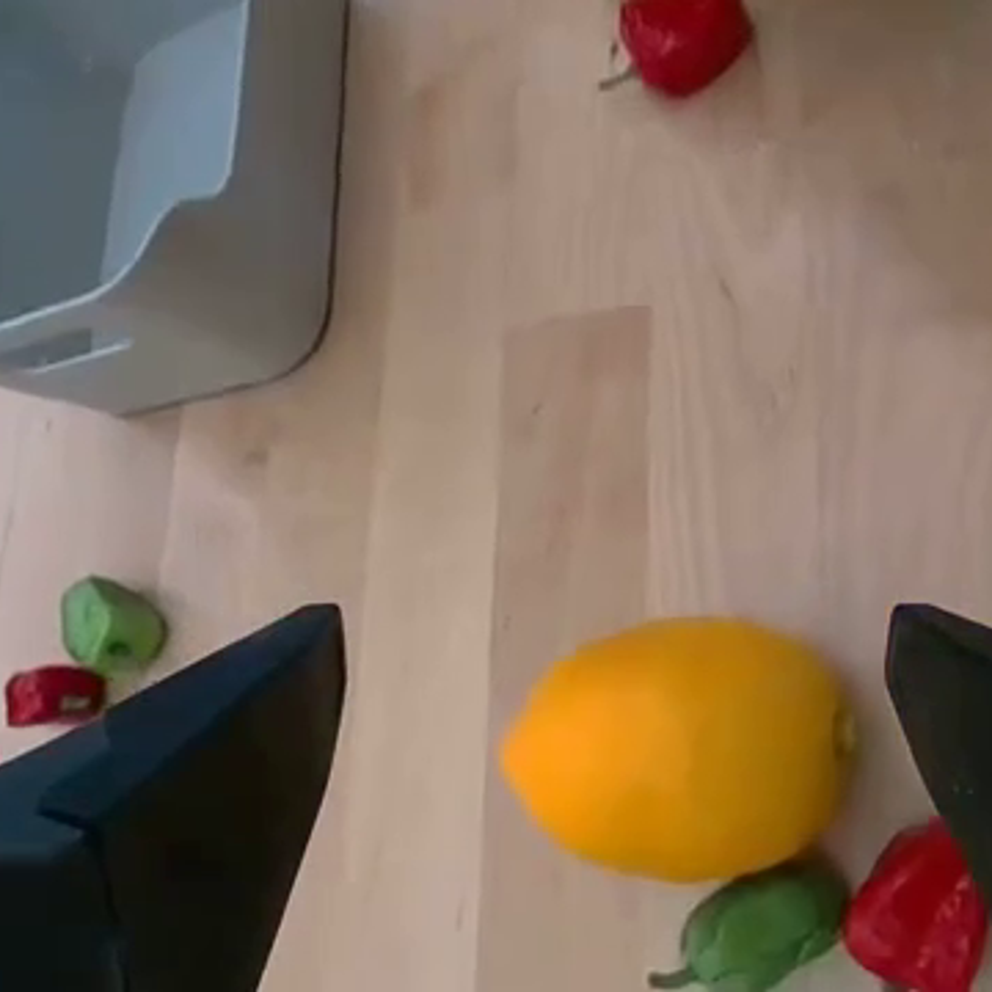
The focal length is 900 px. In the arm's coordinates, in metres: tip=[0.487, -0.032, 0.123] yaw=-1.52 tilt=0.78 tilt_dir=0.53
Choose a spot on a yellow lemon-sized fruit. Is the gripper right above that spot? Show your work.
Yellow lemon-sized fruit: at (676, 745)
Where the gripper would land: (755, 716)
Offset right in the image ≈ -0.015 m
Offset up in the image ≈ -0.005 m
Image right, in the arm's axes = (cos(yaw), sin(yaw)) = (cos(-1.52), sin(-1.52)) = (0.051, -0.999)
Image up, in the arm's axes = (-sin(yaw), cos(yaw)) = (0.999, 0.051)
Move = offset right · image right + offset up · image up = -0.015 · (0.051, -0.999) + (-0.005) · (0.999, 0.051) = (-0.006, 0.015) m
Target = tip + move = (0.487, -0.032) + (-0.006, 0.015) = (0.481, -0.017) m
Length of the move = √((-0.006)² + 0.015²) = 0.016 m
Lined up (within 0.02 m)? 0.016 < 0.02, so yes
